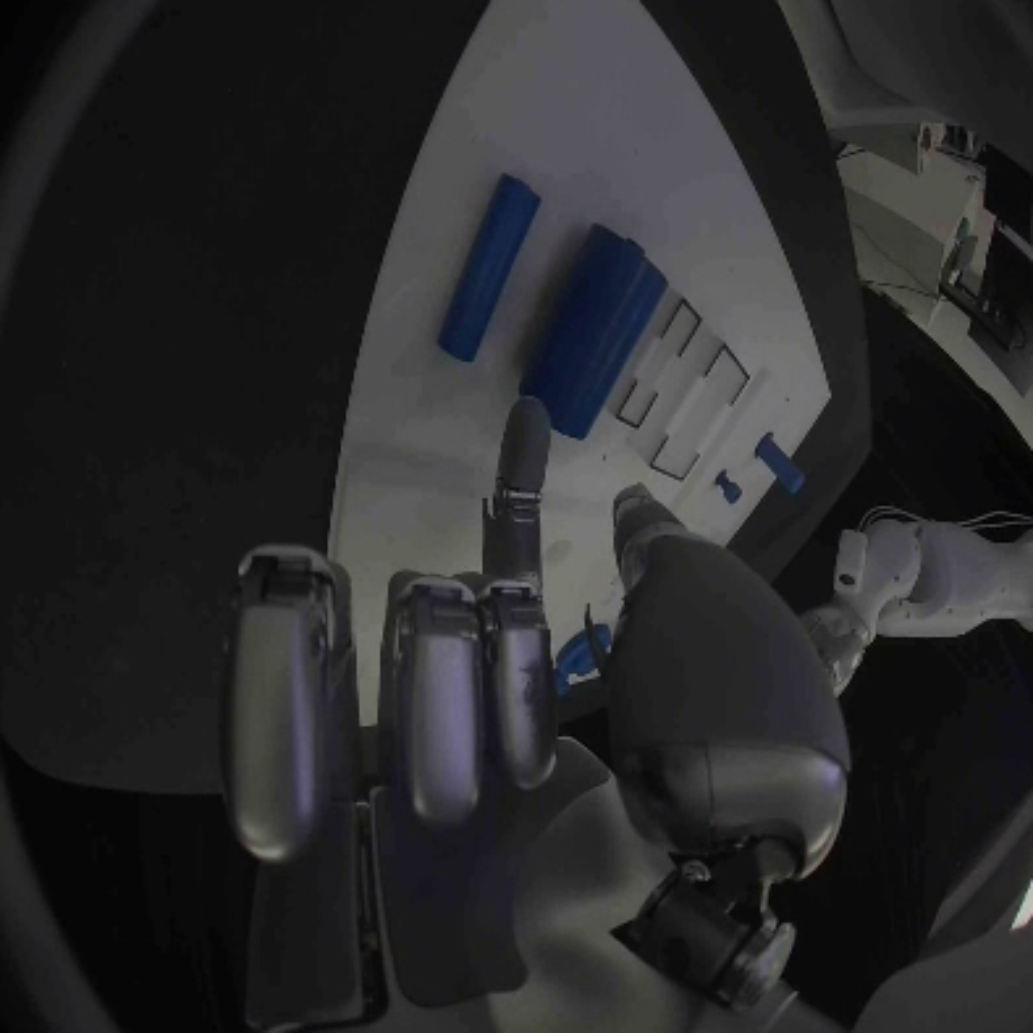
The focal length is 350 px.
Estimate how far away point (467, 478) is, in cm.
16.4
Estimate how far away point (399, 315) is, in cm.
10.9
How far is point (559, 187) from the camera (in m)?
0.103
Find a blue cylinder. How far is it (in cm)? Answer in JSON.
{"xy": [507, 218], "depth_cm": 9.2}
